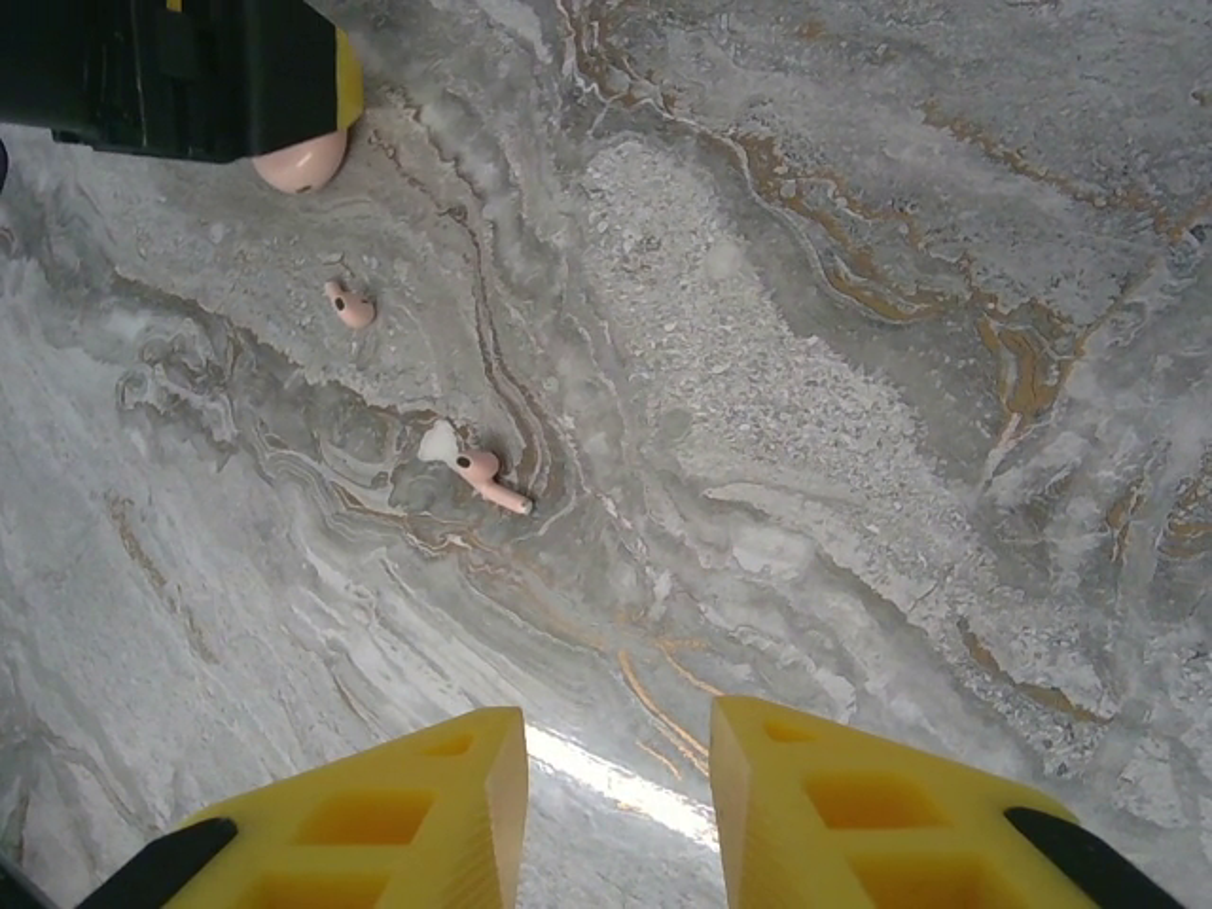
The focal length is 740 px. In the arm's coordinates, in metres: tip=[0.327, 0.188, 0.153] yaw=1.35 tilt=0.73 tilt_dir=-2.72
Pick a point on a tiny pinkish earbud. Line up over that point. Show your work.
Tiny pinkish earbud: at (355, 311)
Going straight down, the gripper lands at: (836, 625)
Error right in the picture ≈ -0.180 m
Error up in the picture ≈ 0.120 m
Picture right, in the arm's axes = (cos(yaw), sin(yaw)) = (cos(1.35), sin(1.35)) = (0.219, 0.976)
Picture up, in the arm's axes = (-sin(yaw), cos(yaw)) = (-0.976, 0.219)
Move = error right * picture right + error up * picture up = -0.180 * (0.219, 0.976) + 0.120 * (-0.976, 0.219) = (-0.157, -0.149) m
Goal = tip + move = (0.327, 0.188) + (-0.157, -0.149) = (0.170, 0.039) m
Distance to move = sqrt((-0.157)^2 + (-0.149)^2) = 0.216 m
Lined up already (within 0.02 m)? 0.216 >= 0.02, so no
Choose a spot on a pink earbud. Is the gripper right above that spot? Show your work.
Pink earbud: at (478, 468)
Going straight down, the gripper lands at: (836, 625)
Error right in the picture ≈ -0.118 m
Error up in the picture ≈ 0.052 m
Picture right, in the arm's axes = (cos(yaw), sin(yaw)) = (cos(1.35), sin(1.35)) = (0.219, 0.976)
Picture up, in the arm's axes = (-sin(yaw), cos(yaw)) = (-0.976, 0.219)
Move = error right * picture right + error up * picture up = -0.118 * (0.219, 0.976) + 0.052 * (-0.976, 0.219) = (-0.077, -0.104) m
Goal = tip + move = (0.327, 0.188) + (-0.077, -0.104) = (0.250, 0.084) m
Distance to move = sqrt((-0.077)^2 + (-0.104)^2) = 0.129 m
Lined up (within 0.02 m)? 0.129 >= 0.02, so no
